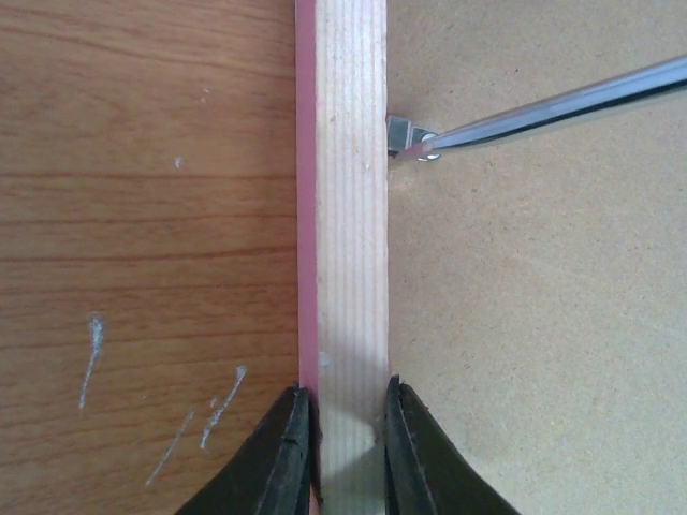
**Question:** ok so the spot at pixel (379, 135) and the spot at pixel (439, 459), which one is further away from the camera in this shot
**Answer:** The spot at pixel (379, 135)

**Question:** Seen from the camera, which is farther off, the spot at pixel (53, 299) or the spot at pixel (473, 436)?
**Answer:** The spot at pixel (473, 436)

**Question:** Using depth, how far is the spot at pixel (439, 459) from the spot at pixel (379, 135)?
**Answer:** 58 mm

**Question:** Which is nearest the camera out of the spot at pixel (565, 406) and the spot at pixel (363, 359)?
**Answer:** The spot at pixel (363, 359)

